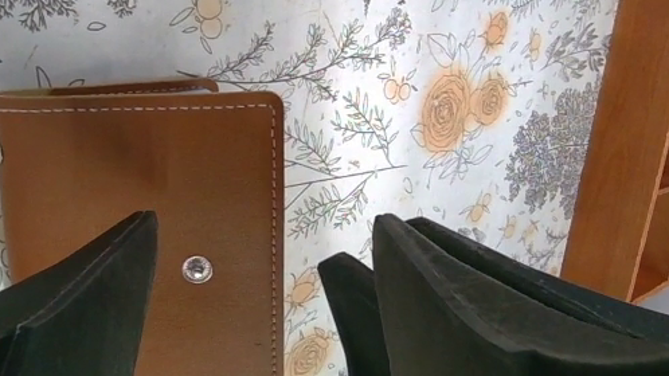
Seen from the camera, the card holder seen at (x=114, y=151) lies at a depth of 15.2 cm.
Relative to the gripper, the card holder seen at (x=114, y=151) is on the left.
